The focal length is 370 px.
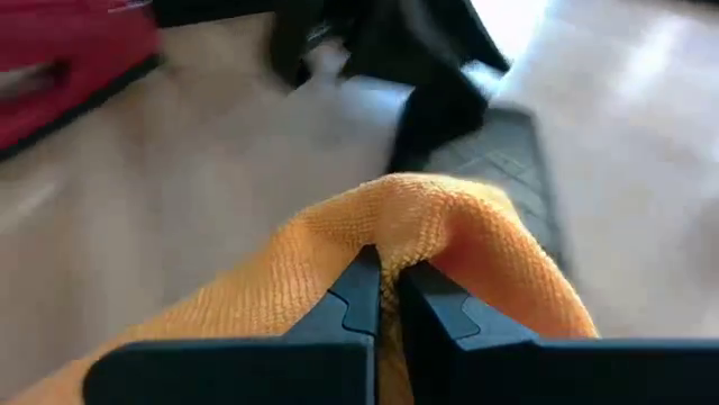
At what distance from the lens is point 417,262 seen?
0.094 metres

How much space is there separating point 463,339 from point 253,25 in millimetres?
250

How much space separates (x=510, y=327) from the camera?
0.062 meters

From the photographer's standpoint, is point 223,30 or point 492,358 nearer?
point 492,358

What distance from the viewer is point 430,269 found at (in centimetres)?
8.8

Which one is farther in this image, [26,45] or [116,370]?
[26,45]

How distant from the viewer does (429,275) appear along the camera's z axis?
8.5 centimetres

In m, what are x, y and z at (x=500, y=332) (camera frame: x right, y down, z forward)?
(0.024, 0.022, 0.061)

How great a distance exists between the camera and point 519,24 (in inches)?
9.64

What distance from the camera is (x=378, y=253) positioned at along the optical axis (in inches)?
3.96

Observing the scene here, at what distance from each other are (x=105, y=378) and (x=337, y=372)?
23mm

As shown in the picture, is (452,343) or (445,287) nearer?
(452,343)

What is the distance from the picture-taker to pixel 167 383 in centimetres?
3.5

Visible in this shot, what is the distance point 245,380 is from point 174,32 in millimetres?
259

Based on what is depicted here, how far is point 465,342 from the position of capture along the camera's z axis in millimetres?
57

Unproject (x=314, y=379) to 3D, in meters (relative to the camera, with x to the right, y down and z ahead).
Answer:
(-0.004, 0.017, 0.035)

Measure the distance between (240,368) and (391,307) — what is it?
6.1cm
